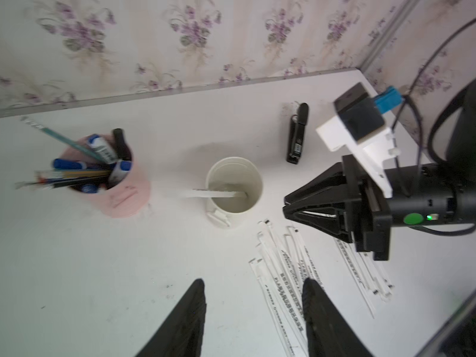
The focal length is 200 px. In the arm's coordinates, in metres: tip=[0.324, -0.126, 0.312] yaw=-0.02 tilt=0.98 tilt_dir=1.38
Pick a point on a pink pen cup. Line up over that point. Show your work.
Pink pen cup: pixel (125, 197)
Where the gripper would land: (216, 290)
Error right in the picture ≈ -0.153 m
Error up in the picture ≈ 0.118 m
Picture right, in the arm's axes = (cos(yaw), sin(yaw)) = (cos(-0.02), sin(-0.02)) = (1.000, -0.020)
Picture up, in the arm's axes = (-sin(yaw), cos(yaw)) = (0.020, 1.000)
Move = error right × picture right + error up × picture up = -0.153 × (1.000, -0.020) + 0.118 × (0.020, 1.000) = (-0.151, 0.121) m
New position = tip + move = (0.324, -0.126) + (-0.151, 0.121) = (0.173, -0.005) m
Distance to move = √((-0.151)² + 0.121²) = 0.193 m
Lined up already (within 0.02 m)? 0.193 ≥ 0.02, so no
